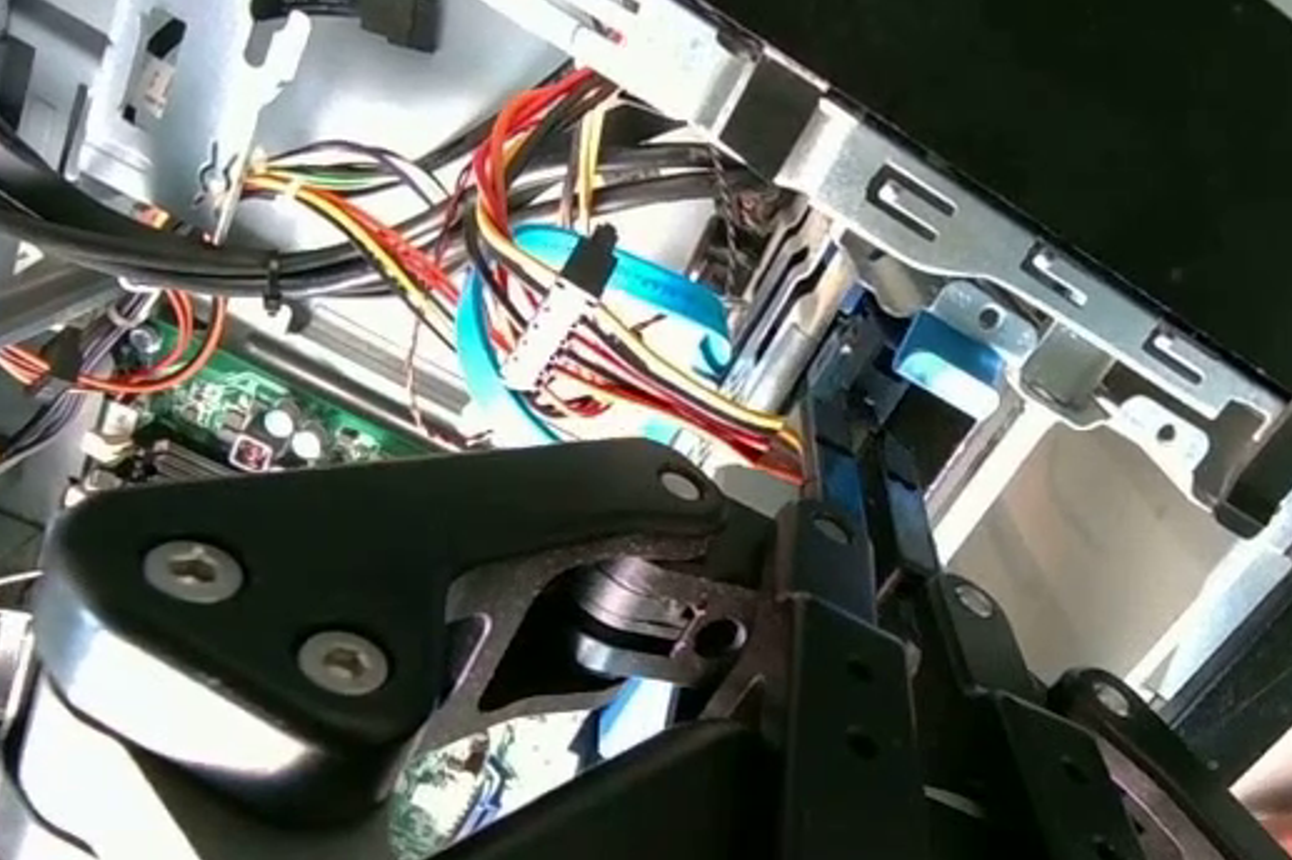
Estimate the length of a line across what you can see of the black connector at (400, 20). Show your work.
True size ≈ 2.1 cm
Opposite edges: (361, 20), (441, 20)
Size in pixels = 441 - 361 = 80 px
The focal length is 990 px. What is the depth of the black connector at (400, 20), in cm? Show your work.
Depth = focal length · true size / size in pixels = 990 · 2.1 / 80 = 26.0 cm
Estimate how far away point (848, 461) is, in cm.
14.4
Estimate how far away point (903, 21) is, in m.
0.12
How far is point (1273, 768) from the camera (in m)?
0.40
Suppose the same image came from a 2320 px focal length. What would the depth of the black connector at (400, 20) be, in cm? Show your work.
Depth = focal length · true size / size in pixels = 2320 · 2.1 / 80 = 60.9 cm
